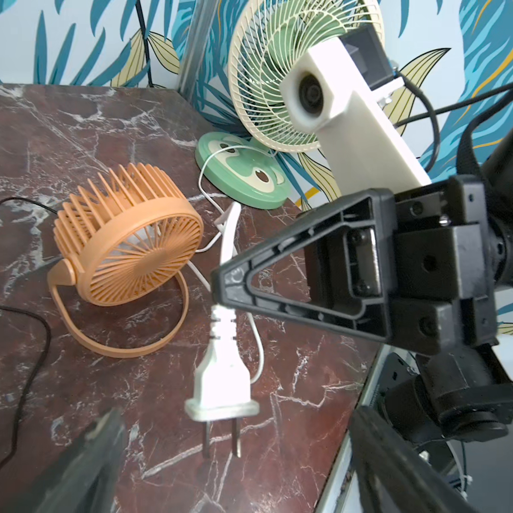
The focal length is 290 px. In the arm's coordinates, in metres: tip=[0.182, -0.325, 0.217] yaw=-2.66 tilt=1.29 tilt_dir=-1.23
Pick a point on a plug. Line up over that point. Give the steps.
Plug: pixel (220, 401)
Spot straight below the gripper: (214, 433)
Gap right in the image ≈ 0.001 m
Gap up in the image ≈ 0.010 m
Image right, in the arm's axes = (cos(yaw), sin(yaw)) = (cos(-2.66), sin(-2.66)) = (-0.886, -0.463)
Image up, in the arm's axes = (-sin(yaw), cos(yaw)) = (0.463, -0.886)
Move = gap right × image right + gap up × image up = 0.001 × (-0.886, -0.463) + 0.010 × (0.463, -0.886) = (0.004, -0.009) m
New position = tip + move = (0.182, -0.325) + (0.004, -0.009) = (0.186, -0.334) m
Length of the move = √(0.004² + (-0.009)²) = 0.010 m
Lined up before moving (within 0.02 m)? 0.010 < 0.02, so yes
